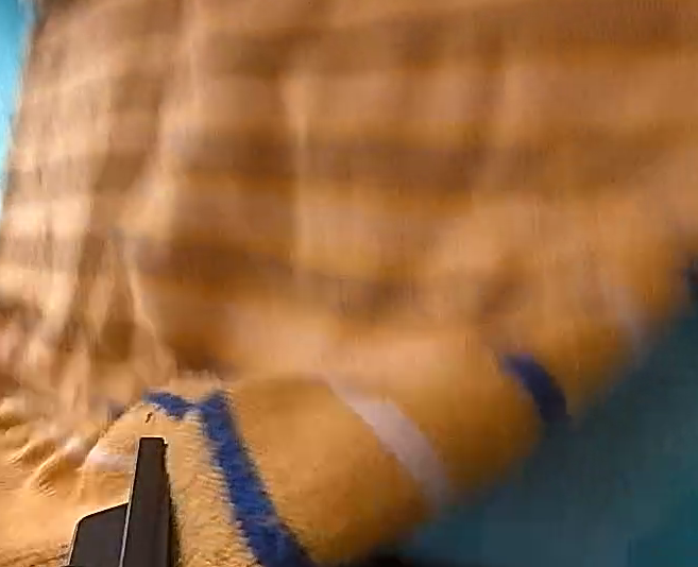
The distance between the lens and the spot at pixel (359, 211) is 19.2 centimetres.
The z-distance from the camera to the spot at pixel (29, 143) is 33.4 centimetres.
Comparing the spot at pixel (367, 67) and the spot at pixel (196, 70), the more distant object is the spot at pixel (196, 70).
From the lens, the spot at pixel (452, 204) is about 17.8 centimetres away.
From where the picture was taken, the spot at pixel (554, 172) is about 16.2 centimetres away.
